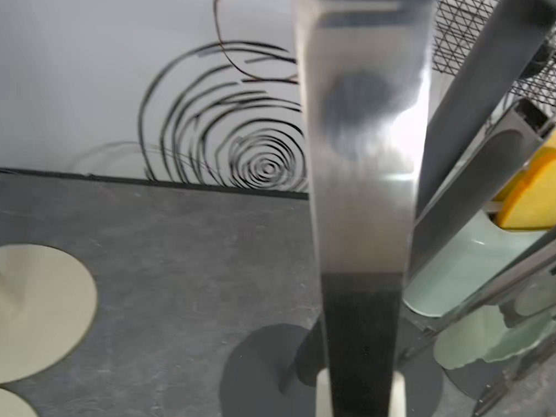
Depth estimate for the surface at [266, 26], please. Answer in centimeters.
It's about 43.9 centimeters away.

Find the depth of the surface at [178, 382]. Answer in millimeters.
The depth is 395 millimeters.

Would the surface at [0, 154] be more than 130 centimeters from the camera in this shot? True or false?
false

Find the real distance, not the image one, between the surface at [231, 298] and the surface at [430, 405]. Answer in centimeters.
27.7 centimeters

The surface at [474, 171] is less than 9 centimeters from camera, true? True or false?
false

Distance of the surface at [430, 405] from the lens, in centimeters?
The camera is 41.0 centimeters from the surface at [430, 405].

